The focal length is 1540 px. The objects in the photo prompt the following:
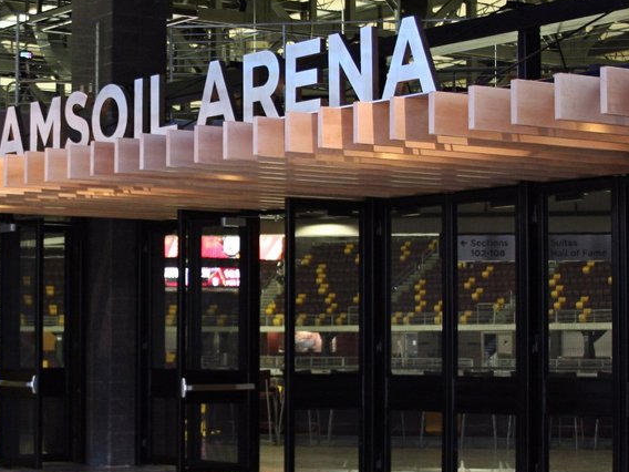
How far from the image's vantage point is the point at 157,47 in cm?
1591

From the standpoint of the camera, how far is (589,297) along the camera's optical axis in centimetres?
1166

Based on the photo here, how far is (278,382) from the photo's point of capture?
20825 millimetres

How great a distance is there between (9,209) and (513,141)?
6.49 metres

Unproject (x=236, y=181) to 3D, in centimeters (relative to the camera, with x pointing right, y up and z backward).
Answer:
(-60, 42, -1178)

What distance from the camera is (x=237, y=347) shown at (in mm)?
14284

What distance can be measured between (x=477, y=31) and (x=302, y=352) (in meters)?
3.12

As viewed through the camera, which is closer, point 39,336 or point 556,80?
point 556,80

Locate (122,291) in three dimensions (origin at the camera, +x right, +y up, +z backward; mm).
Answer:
(-1939, -565, -15461)

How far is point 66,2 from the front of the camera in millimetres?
22692

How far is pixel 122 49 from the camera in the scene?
1567 centimetres

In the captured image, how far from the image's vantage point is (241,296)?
14.3 meters

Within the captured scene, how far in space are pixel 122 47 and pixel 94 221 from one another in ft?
5.91

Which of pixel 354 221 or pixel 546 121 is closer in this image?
pixel 546 121

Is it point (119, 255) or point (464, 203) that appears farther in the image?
point (119, 255)

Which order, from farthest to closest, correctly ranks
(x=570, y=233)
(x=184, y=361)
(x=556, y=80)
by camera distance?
1. (x=184, y=361)
2. (x=570, y=233)
3. (x=556, y=80)

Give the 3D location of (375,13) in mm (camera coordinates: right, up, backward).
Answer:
(1031, 3760, -26329)

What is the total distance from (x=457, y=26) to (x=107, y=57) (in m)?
4.67

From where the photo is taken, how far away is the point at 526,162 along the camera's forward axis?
10629 mm

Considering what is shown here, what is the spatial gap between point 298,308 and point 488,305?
1691mm

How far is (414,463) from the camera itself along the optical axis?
12.9 m

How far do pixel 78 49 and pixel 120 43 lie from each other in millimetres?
559

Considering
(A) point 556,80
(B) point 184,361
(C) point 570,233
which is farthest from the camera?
(B) point 184,361
